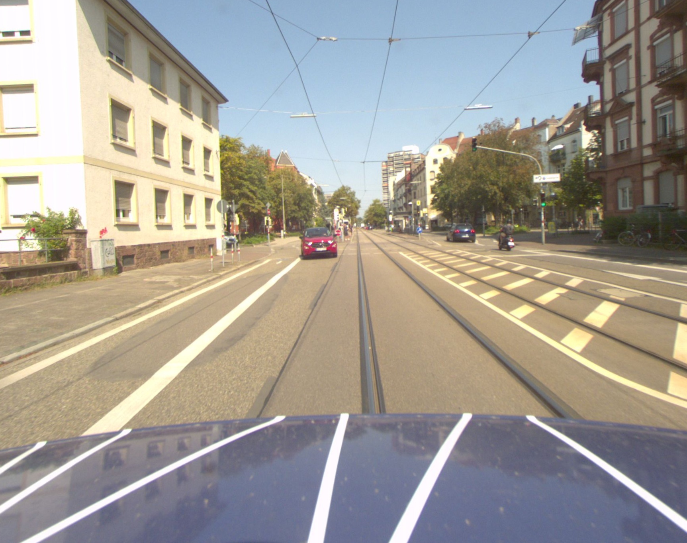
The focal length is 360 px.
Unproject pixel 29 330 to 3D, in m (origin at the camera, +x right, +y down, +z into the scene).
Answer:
(-5.65, 1.03, 6.69)

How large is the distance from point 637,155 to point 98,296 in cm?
2787

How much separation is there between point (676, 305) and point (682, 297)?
3.39ft

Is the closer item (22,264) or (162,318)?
(162,318)

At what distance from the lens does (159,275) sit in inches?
553

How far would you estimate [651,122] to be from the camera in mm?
20013

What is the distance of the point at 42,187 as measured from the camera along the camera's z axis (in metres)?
11.6

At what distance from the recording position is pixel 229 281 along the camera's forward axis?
12823 mm

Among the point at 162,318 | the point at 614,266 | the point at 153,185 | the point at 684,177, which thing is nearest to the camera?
the point at 162,318

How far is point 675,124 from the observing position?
1854 cm

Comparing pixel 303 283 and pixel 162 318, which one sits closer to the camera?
pixel 162 318

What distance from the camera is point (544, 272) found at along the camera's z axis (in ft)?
39.5

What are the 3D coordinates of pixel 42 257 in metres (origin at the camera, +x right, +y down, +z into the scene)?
(-9.17, -0.46, 11.10)

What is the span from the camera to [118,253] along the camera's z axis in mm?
13393

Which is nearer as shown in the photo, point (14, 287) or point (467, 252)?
point (14, 287)

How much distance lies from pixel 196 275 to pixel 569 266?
1372 centimetres

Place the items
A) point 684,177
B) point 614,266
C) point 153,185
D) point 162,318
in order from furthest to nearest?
1. point 684,177
2. point 153,185
3. point 614,266
4. point 162,318

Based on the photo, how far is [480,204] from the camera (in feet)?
138

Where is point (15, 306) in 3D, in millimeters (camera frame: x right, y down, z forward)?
(-7665, 791, 8637)

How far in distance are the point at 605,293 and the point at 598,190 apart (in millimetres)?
27075

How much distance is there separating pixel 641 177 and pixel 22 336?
28.4 metres

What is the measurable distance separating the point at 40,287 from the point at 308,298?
303 inches

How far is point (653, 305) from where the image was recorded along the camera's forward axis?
7090mm
